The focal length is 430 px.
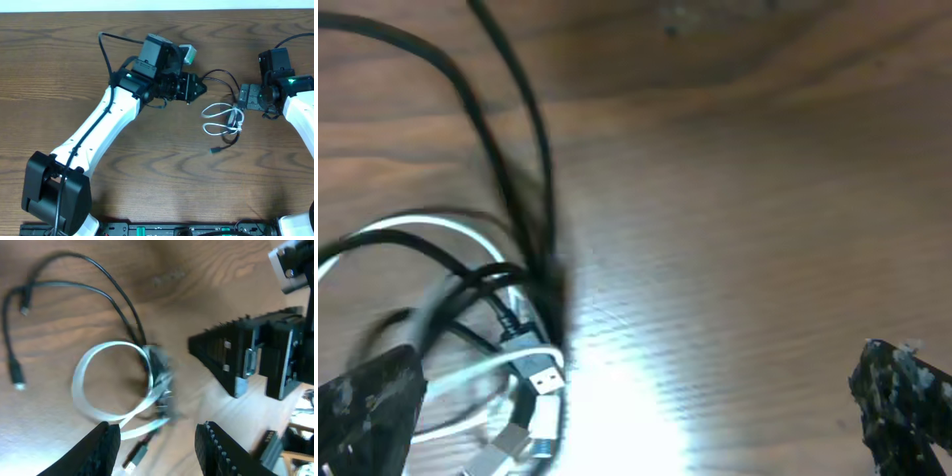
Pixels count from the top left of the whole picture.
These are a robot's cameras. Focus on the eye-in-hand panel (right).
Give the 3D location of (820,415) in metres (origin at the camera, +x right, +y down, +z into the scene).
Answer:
(0.092, 0.088, 0.212)

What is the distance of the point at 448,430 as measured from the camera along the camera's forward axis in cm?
20.7

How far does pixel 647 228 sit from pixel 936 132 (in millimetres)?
138

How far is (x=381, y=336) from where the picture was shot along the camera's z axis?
200mm

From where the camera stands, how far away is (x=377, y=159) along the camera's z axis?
18.8 centimetres

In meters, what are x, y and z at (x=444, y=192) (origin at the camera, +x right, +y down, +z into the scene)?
(-0.086, -0.020, 0.191)

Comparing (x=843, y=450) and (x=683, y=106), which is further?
(x=843, y=450)

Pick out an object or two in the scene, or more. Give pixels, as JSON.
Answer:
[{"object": "black cord", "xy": [542, 146]}]

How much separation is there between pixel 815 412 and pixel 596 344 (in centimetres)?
11.4

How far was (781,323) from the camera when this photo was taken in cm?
20.4

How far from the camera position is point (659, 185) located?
0.634 feet

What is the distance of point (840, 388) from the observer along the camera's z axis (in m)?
0.21

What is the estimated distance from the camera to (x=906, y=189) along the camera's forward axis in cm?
19.7

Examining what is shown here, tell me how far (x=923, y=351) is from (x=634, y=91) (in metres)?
0.19

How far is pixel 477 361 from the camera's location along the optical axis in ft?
0.66

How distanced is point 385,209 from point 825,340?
214mm

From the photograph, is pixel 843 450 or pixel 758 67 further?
pixel 843 450
